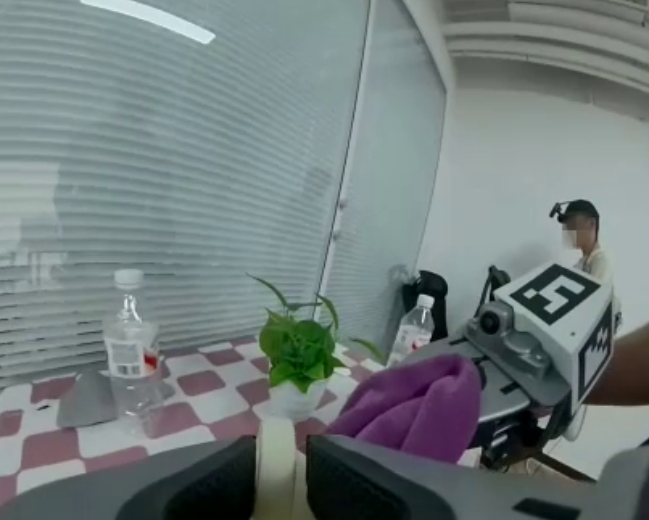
Input: Depth to the surface at x=113, y=129, please.
[A] 31.8 cm
[B] 55.1 cm
Output: A
Input: Estimate the distance from the camera to the surface at x=347, y=379.
[A] 173.3 cm
[B] 95.0 cm
[C] 316.3 cm
[D] 52.0 cm
Output: D
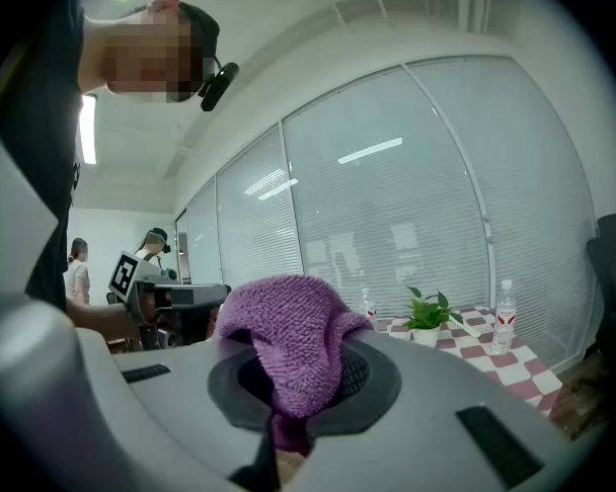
Input: Depth to the surface at x=260, y=108, please.
[A] 124.6 cm
[B] 71.9 cm
Output: A
Input: Estimate the distance from the camera to the surface at x=374, y=226.
[A] 39.3 cm
[B] 19.1 cm
[C] 80.8 cm
Output: C
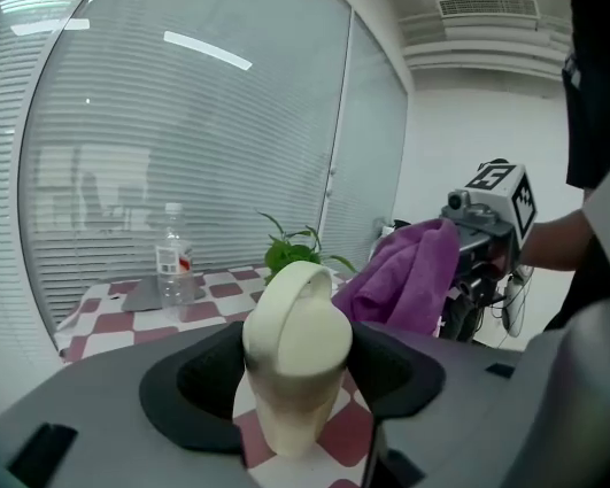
Input: Depth to the surface at x=277, y=289, please.
[A] 3.8 cm
[B] 1.1 cm
[C] 7.0 cm
[D] 2.0 cm
Output: C
Input: Estimate the distance from the camera to the surface at x=416, y=165.
[A] 143.4 cm
[B] 84.8 cm
Output: A
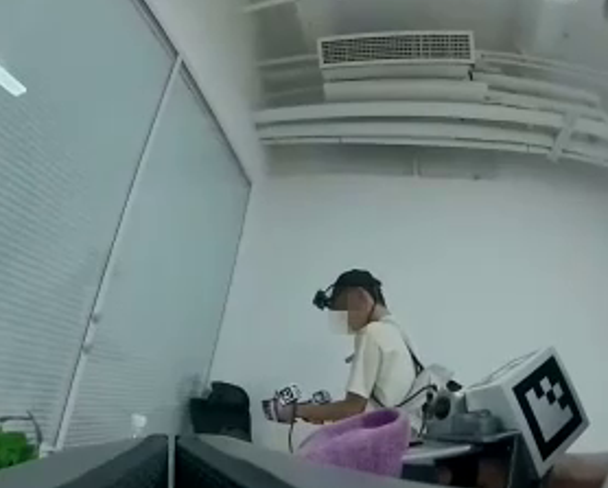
Input: Depth to the surface at x=55, y=329, please.
[A] 25.0 cm
[B] 35.9 cm
[C] 51.5 cm
[D] 73.8 cm
Output: D
Input: Estimate the distance from the camera to the surface at x=252, y=51.
[A] 224.2 cm
[B] 148.4 cm
Output: A
